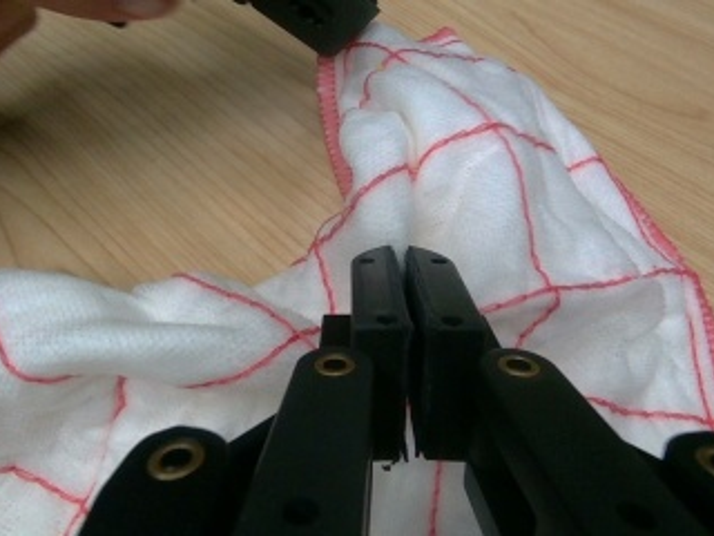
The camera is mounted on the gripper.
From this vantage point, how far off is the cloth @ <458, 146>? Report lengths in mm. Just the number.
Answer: 142
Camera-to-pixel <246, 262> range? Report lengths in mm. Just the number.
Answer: 158
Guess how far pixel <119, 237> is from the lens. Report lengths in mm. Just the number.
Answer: 162
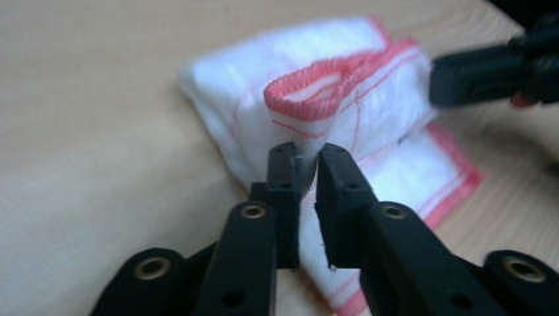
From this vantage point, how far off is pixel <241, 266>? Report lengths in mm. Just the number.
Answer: 53
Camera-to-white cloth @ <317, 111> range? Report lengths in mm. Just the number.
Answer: 92
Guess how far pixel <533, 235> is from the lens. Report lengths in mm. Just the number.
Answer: 169
